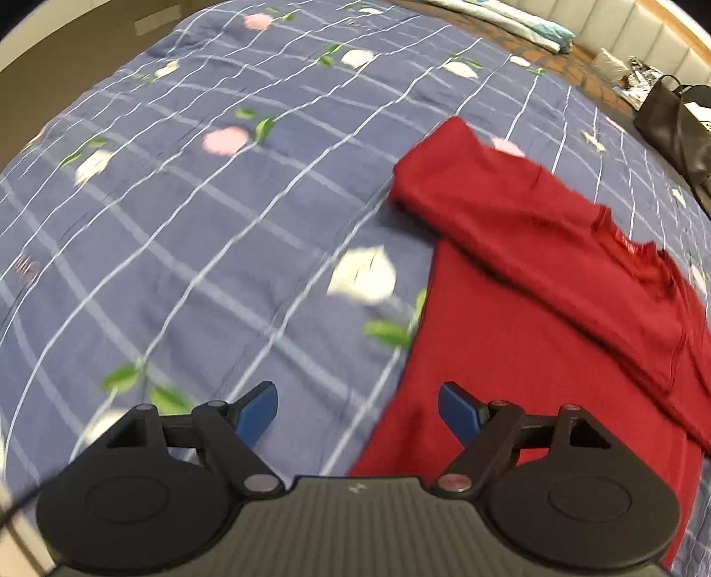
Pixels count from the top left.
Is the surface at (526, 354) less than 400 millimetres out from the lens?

yes

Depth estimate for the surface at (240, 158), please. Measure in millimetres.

~259 millimetres

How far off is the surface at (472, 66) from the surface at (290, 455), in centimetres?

~56 centimetres

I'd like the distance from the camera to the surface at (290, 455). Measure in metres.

~0.17 metres

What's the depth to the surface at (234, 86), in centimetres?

~31 centimetres

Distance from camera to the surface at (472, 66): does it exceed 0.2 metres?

yes

